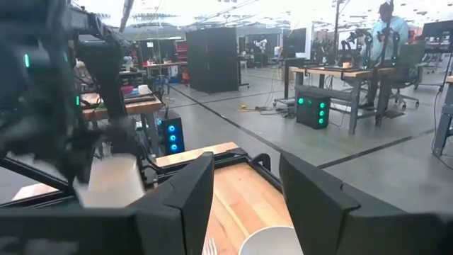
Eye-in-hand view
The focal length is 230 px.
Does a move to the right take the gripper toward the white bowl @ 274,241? yes
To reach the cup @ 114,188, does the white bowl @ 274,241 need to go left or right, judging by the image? left
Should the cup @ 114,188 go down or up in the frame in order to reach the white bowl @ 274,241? down
